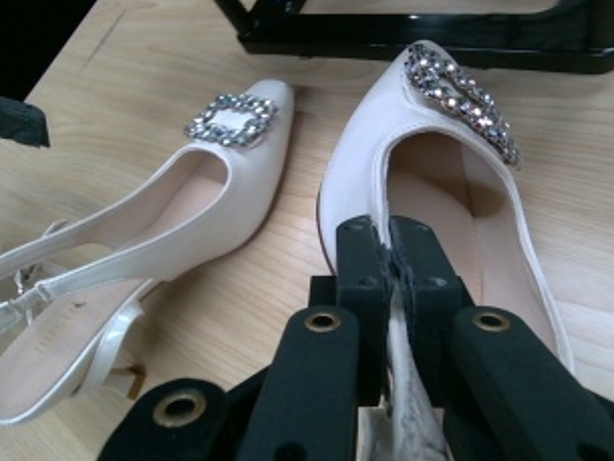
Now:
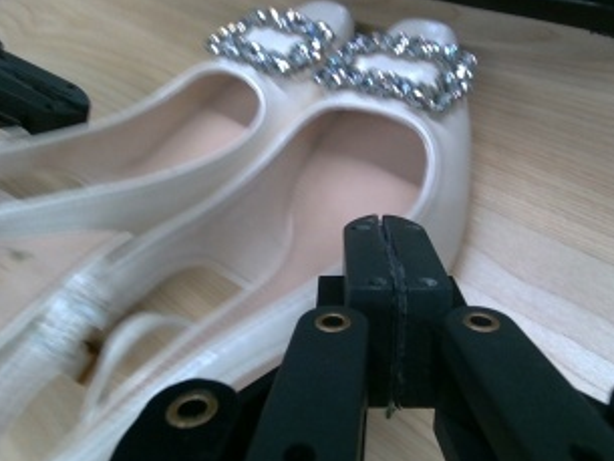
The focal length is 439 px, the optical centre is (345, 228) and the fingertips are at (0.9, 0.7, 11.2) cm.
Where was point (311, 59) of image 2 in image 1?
[259, 129]
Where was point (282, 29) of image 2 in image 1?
[238, 109]
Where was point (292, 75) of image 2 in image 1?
[248, 144]
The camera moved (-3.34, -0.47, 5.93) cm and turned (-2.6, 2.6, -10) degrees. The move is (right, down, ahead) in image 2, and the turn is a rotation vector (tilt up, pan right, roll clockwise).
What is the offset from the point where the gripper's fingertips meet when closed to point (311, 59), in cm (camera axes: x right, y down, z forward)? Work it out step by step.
In image 1: (259, 129)
Lens distortion: small
With the camera's turn undone = (259, 129) rotated by (2.6, -2.6, 10) degrees = (258, 91)
Shift in x = 258 − 311 = -53 px
Pixels from centre = 258 − 345 = -87 px
Depth = (focal length × move right − pixels from centre × move ahead) ÷ shift = (439 × (-3.34) − (-87) × 5.93) ÷ (-53) = (-1466.26 − (-515.91)) ÷ (-53) = -950.35 ÷ (-53) = 17.9 cm
Right of the camera = (x − centre x) × depth ÷ focal length = (311 − 345) × 17.9 ÷ 439 = -1.4 cm
Down from the camera = (y − centre y) × depth ÷ focal length = (59 − 228) × 17.9 ÷ 439 = -6.9 cm
From the fingertips = (right, down, depth) − fingertips = (-1.4, -6.9, 17.9) − (0.9, 0.7, 11.2) = (-2.3, -7.6, 6.7) cm
Would closing now pinch that exact spot? no
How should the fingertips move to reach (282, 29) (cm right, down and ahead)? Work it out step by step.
In image 1: (238, 109)
Lens distortion: small
With the camera's turn undone = (238, 109) rotated by (2.6, -2.6, 10) degrees = (240, 67)
Shift in x = 240 − 282 = -42 px
Pixels from centre = 240 − 345 = -105 px
Depth = (focal length × move right − pixels from centre × move ahead) ÷ shift = (439 × (-3.34) − (-105) × 5.93) ÷ (-42) = (-1466.26 − (-622.65)) ÷ (-42) = -843.61 ÷ (-42) = 20.1 cm
Right of the camera = (x − centre x) × depth ÷ focal length = (282 − 345) × 20.1 ÷ 439 = -2.9 cm
Down from the camera = (y − centre y) × depth ÷ focal length = (29 − 228) × 20.1 ÷ 439 = -9.1 cm
From the fingertips = (right, down, depth) − fingertips = (-2.9, -9.1, 20.1) − (0.9, 0.7, 11.2) = (-3.8, -9.8, 8.9) cm
Would closing now pinch that exact spot? no
